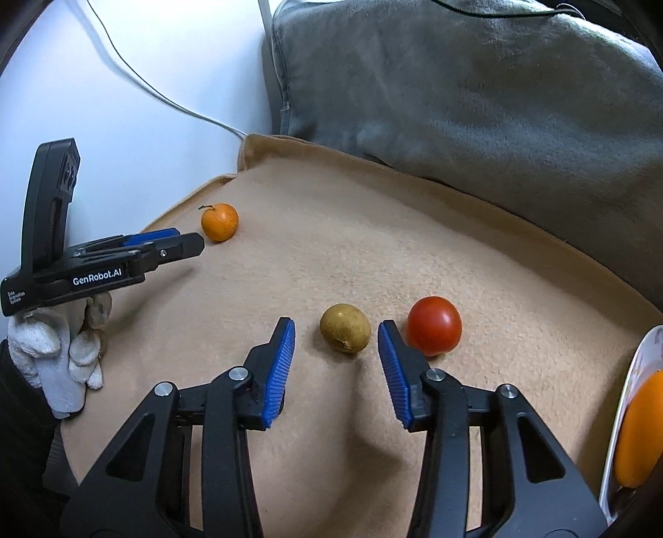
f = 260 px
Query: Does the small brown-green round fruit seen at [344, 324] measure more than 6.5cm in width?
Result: No
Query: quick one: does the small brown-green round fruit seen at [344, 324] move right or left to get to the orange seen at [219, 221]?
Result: Left
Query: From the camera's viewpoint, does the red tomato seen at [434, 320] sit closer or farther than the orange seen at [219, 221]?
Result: Closer
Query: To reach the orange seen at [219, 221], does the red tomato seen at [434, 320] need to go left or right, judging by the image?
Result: Left
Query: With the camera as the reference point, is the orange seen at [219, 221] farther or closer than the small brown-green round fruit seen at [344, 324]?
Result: Farther
